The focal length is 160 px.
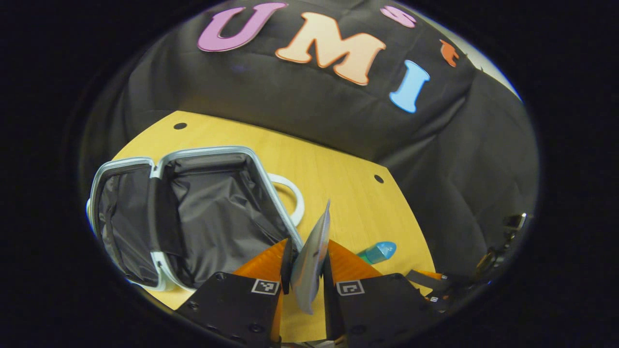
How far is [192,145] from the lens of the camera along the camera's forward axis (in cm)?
37.1

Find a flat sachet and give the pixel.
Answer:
[312,256]

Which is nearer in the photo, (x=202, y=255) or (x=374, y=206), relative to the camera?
(x=202, y=255)

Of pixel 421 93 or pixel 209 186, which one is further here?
pixel 421 93

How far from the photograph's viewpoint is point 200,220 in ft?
0.74

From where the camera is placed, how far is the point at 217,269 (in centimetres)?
17.5

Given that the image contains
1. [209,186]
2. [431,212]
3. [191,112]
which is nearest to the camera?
[209,186]

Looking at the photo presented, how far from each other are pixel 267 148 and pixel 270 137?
0.09 meters

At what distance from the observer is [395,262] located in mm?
320

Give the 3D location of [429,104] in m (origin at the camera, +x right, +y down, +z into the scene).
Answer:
(0.566, -0.385, 0.483)

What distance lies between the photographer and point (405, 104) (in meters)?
0.50

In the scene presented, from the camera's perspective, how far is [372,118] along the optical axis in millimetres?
565

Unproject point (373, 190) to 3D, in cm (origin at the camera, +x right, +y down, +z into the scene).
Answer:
(25.0, 5.9, 56.1)

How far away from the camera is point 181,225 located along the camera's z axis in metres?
0.20

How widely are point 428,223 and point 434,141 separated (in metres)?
0.53

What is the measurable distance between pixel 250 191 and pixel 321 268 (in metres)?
0.28

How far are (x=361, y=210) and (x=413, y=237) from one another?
0.25m

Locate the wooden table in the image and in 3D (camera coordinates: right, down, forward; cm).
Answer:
(338,174), at (10.8, -1.1, 55.3)

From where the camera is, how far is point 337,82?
0.45 meters
